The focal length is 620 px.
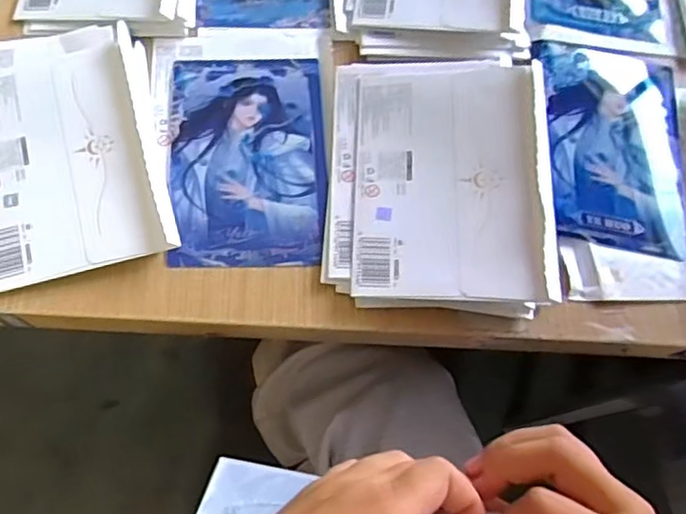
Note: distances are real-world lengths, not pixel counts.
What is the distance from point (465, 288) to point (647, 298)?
0.412 feet

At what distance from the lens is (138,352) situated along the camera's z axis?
104.2cm

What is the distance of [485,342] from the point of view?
1.355ft

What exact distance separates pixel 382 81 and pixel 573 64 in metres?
0.153

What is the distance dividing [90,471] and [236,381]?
29.5 cm

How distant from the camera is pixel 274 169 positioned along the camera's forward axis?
1.443 ft

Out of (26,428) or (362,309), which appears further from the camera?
(26,428)

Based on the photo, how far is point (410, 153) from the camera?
17.51 inches

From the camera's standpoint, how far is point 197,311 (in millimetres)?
386

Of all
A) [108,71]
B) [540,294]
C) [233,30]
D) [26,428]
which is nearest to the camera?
[540,294]

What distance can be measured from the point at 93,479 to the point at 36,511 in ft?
0.338

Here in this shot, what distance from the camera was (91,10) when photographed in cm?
47.6

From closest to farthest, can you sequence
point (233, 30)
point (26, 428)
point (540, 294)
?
point (540, 294), point (233, 30), point (26, 428)

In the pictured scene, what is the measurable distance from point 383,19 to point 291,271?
22.3cm

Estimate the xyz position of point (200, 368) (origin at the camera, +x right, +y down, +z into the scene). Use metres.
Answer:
(-0.250, 0.194, 1.036)

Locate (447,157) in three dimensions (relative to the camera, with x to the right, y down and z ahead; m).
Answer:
(0.068, -0.065, 0.440)

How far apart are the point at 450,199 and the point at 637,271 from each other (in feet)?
0.444

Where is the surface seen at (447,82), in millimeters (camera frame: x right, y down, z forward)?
(71, -121, 465)

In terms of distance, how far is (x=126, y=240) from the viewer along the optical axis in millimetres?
388

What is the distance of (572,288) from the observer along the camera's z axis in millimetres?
430

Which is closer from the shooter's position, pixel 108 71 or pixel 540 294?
pixel 540 294

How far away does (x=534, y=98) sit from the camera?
0.447m

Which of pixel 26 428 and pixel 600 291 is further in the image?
pixel 26 428
